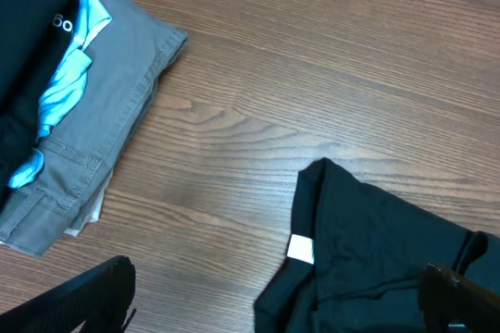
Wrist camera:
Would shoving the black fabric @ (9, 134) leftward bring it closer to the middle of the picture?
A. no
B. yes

A. no

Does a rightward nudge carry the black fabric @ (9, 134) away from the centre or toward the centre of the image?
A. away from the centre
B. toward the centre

B. toward the centre

